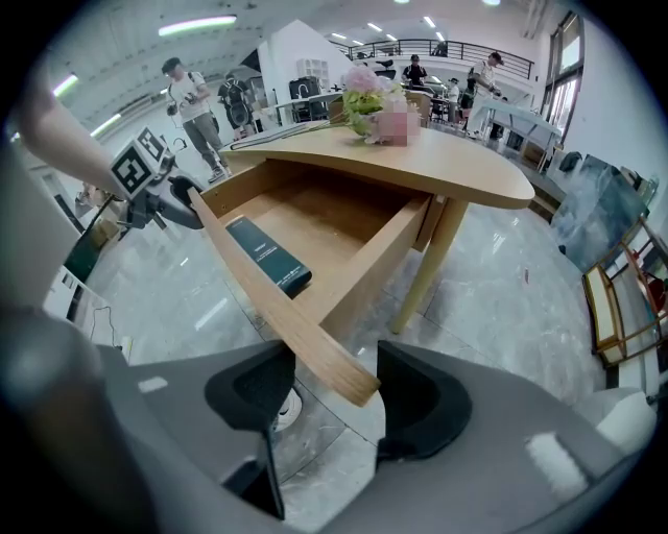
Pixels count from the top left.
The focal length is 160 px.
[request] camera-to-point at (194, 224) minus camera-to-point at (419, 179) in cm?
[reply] The offset in depth of the point at (194, 224) relative to the point at (419, 179) is 8.3 cm.
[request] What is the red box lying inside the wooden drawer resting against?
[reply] The box in the drawer is not red; it is dark teal, and it rests on the drawer's wooden bottom near the front panel.
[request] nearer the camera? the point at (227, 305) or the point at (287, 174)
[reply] Out of the point at (227, 305) and the point at (287, 174), closest to the camera is the point at (287, 174).
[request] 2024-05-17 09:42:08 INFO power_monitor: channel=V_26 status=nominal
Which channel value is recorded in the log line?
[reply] The log line records the channel as V_26.
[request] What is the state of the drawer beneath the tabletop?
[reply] Pulled open
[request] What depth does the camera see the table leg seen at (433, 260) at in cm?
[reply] Seen from the camera, the table leg seen at (433, 260) lies at a depth of 24.5 cm.
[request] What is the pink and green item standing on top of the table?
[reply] It is an arrangement of flowers.
